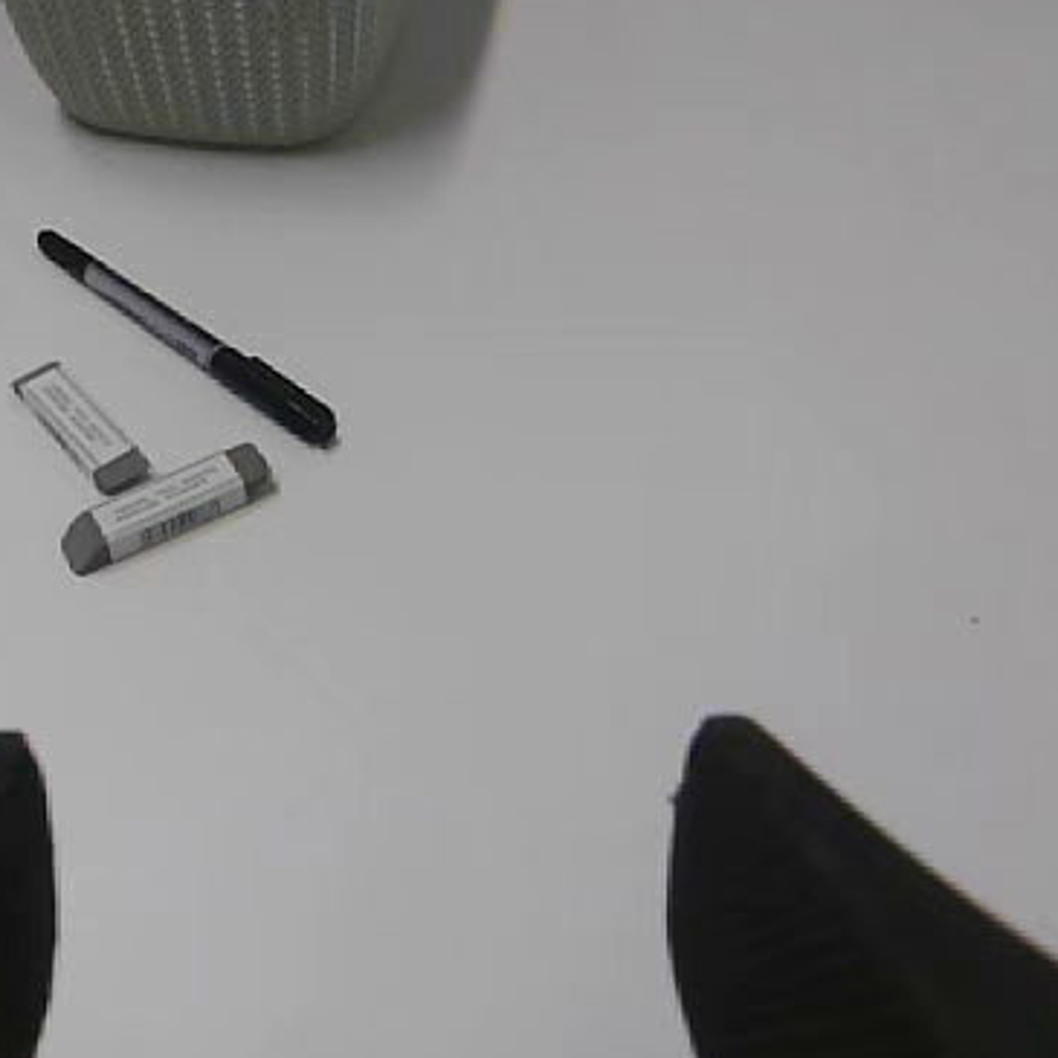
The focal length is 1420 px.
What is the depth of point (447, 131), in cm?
53.8
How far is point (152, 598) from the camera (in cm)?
41.1
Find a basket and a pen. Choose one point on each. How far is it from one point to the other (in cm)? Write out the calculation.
Basket: pixel (227, 42), depth ~ 48.5 cm
Pen: pixel (189, 334), depth ~ 46.3 cm
Gap across the image ~ 10.3 cm
Depth gap = 48.5 - 46.3 = 2.2 cm
Total distance = sqrt(gap across the image**2 + depth gap**2) = sqrt(10.3**2 + 2.2**2) = 10.5 cm
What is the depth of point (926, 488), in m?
0.430
